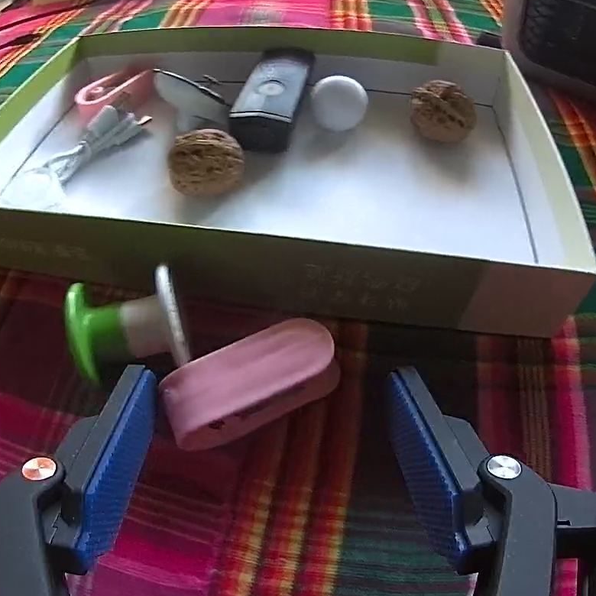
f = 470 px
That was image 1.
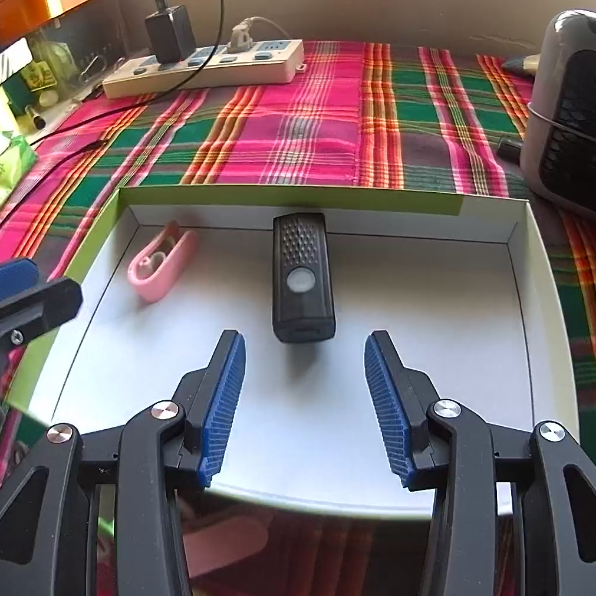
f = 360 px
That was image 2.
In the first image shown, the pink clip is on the left.
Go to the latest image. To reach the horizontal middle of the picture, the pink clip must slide right.
